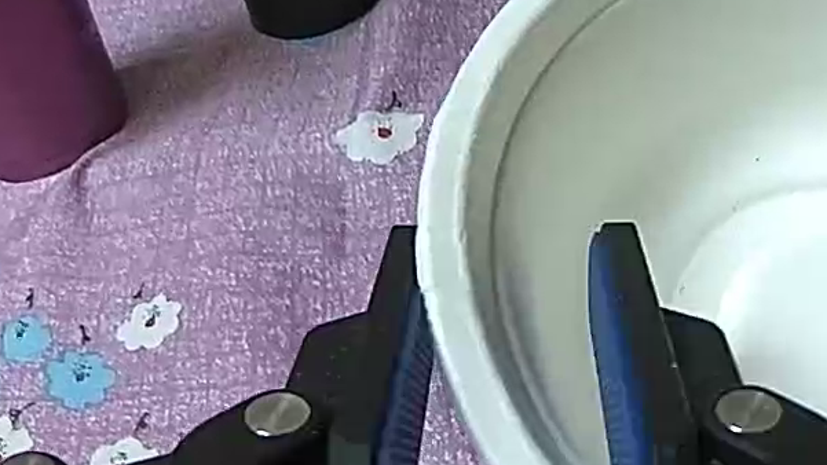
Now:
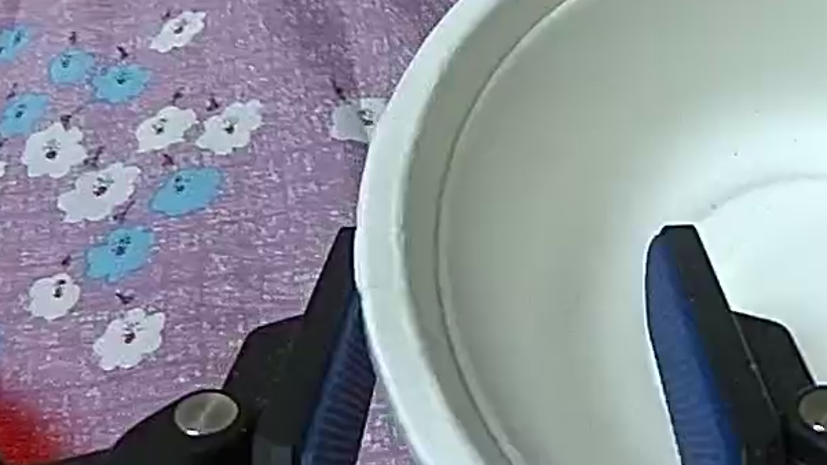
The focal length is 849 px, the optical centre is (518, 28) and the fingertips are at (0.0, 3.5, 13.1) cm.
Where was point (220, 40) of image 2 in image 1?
[196, 353]
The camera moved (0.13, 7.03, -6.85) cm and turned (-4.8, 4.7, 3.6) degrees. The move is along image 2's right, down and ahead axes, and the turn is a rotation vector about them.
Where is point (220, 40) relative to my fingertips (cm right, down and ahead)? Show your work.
Same point in image 1: (196, 353)
Lens distortion: too large to triangulate
Depth by eye ≈ 27.0 cm
Right of the camera ≈ -9.9 cm
Down from the camera ≈ 0.4 cm
Offset = (right, down, depth) - fingertips = (-9.9, 0.4, 27.0) - (0.0, 3.5, 13.1) = (-9.9, -3.1, 13.9) cm
Would the fingertips close on that exact spot? no
